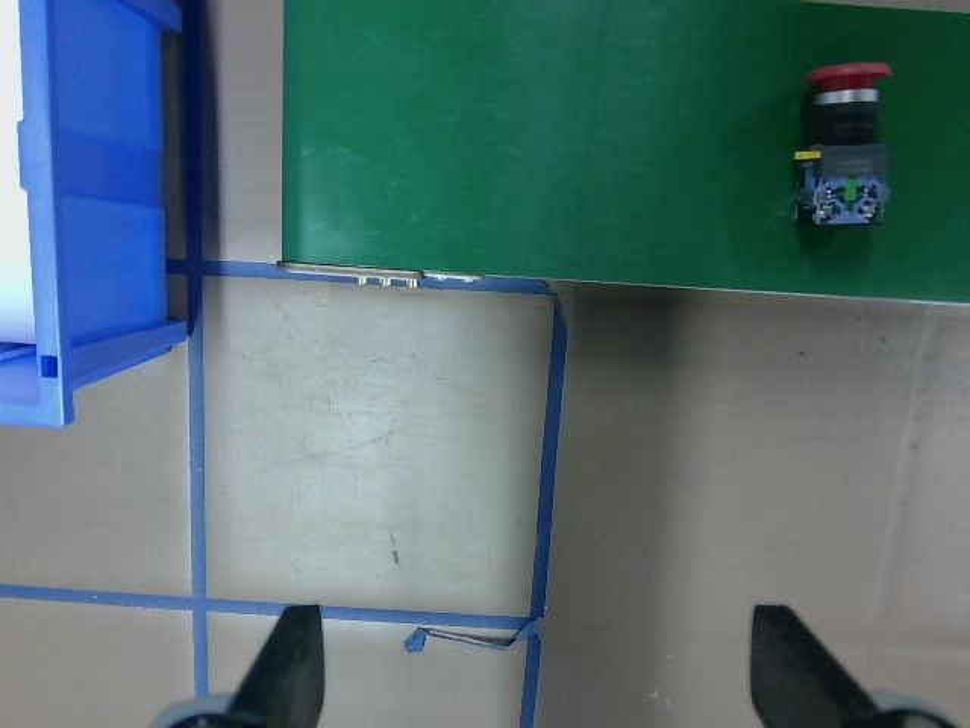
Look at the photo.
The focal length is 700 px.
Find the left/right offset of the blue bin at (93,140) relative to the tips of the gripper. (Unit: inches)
left 8.5 in
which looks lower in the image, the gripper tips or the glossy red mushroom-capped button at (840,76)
the gripper tips
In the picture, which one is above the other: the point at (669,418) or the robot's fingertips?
the point at (669,418)
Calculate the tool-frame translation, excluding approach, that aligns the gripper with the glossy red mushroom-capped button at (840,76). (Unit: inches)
right 6.4 in and up 7.1 in
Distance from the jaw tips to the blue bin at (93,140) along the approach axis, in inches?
around 8.5 in
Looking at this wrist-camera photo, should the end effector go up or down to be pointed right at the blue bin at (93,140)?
up
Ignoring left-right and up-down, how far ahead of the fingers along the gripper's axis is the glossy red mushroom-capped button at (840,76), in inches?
around 8.4 in
